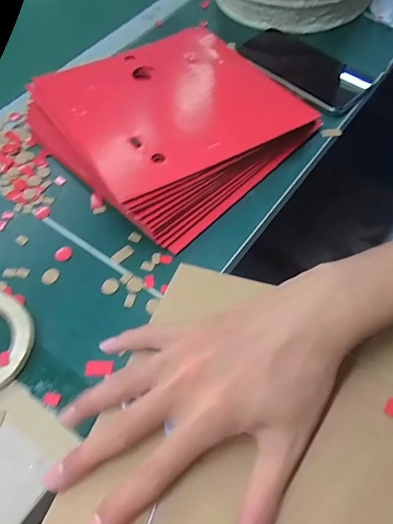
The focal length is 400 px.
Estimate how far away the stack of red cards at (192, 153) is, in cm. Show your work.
Edge pixels: (35, 77), (209, 226)
Physical span ≈ 24.4 cm
Span in the image = √((209 - 35)² + (226 - 77)²) = 229 px
Depth = focal length · physical span / span in the image = 400 · 24.4 / 229 = 42.6 cm
